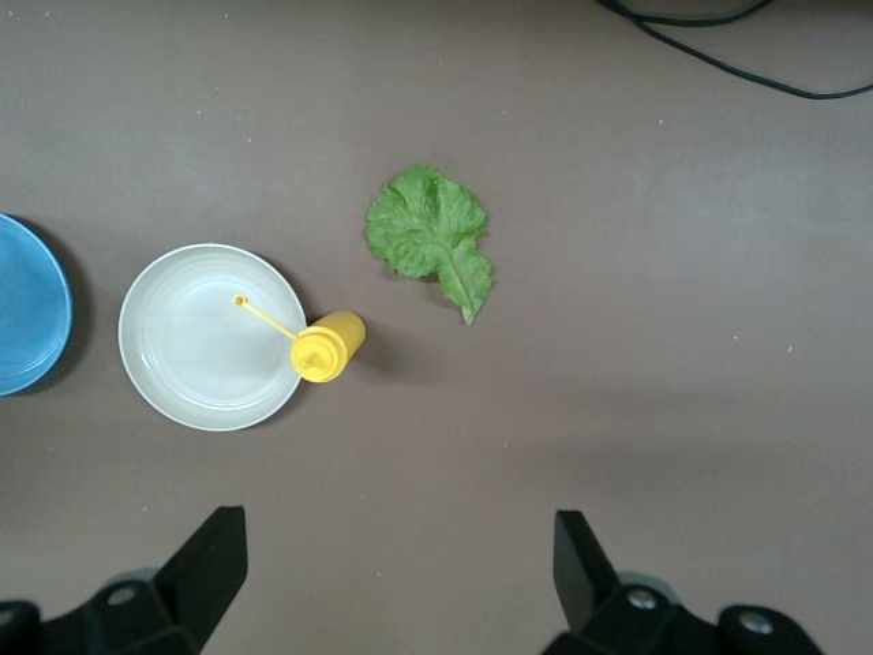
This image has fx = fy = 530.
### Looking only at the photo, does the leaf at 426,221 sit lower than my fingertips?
no

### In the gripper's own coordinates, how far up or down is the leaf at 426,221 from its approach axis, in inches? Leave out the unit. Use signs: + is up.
5.0

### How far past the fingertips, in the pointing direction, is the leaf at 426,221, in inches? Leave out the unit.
15.9

